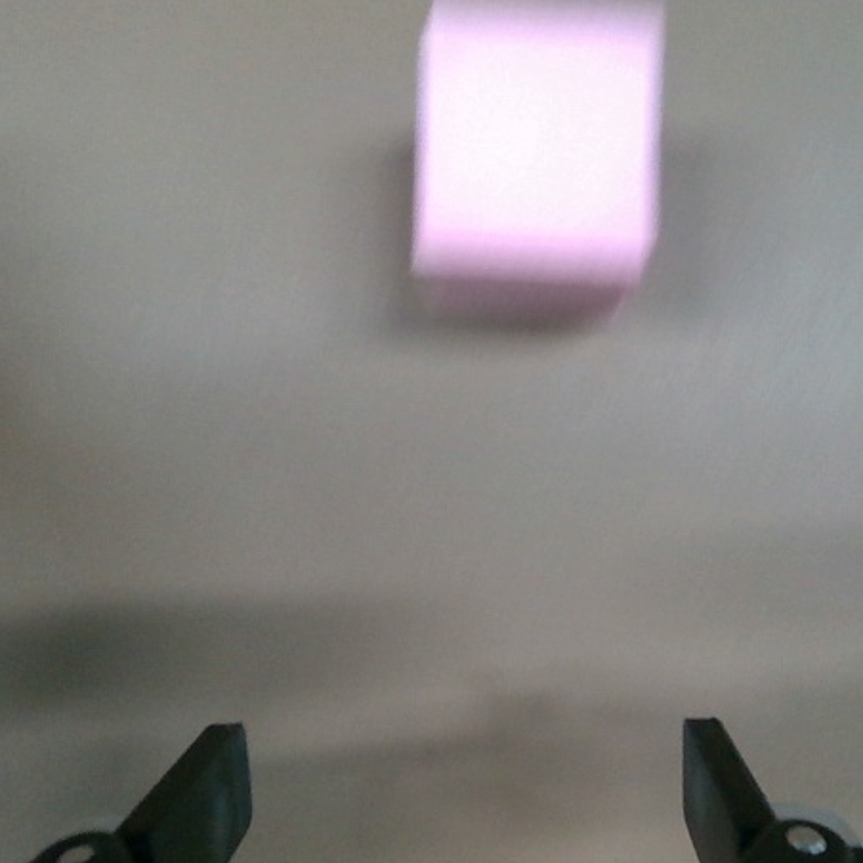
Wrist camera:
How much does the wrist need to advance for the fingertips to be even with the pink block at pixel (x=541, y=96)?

approx. 3.8 centimetres

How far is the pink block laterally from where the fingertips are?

1.7 centimetres to the right

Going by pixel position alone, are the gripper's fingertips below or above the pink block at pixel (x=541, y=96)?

below

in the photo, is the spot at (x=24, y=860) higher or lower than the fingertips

lower

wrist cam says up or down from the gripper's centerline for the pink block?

up

